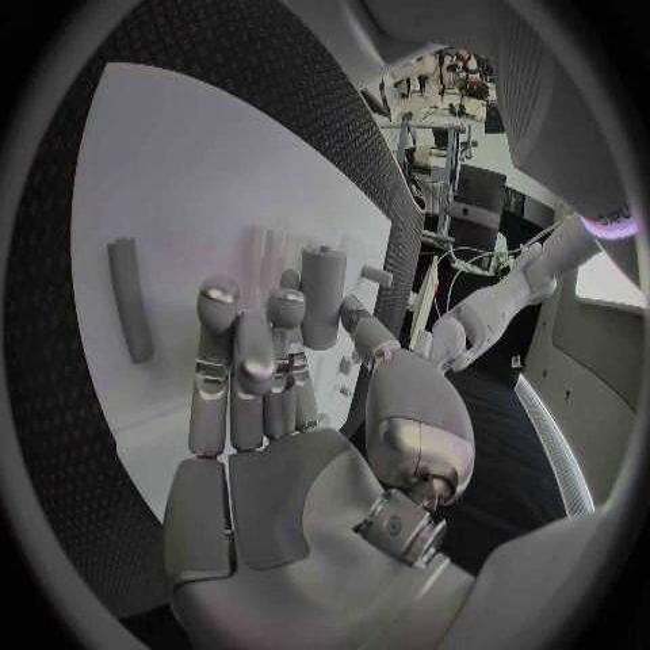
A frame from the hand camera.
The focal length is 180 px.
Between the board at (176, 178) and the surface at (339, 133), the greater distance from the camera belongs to the surface at (339, 133).
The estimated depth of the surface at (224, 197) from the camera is nine centimetres.
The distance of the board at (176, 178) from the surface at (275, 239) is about eight centimetres.
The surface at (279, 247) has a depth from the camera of fourteen centimetres.
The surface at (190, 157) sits seven centimetres from the camera.
